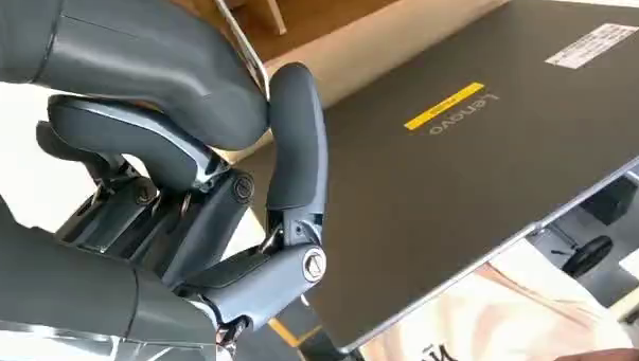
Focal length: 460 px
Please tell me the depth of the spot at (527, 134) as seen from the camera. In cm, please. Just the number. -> 32.9
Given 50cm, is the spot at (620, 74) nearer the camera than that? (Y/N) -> Y.
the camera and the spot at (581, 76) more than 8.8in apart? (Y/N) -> Y.
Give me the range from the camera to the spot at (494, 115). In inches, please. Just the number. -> 14.2
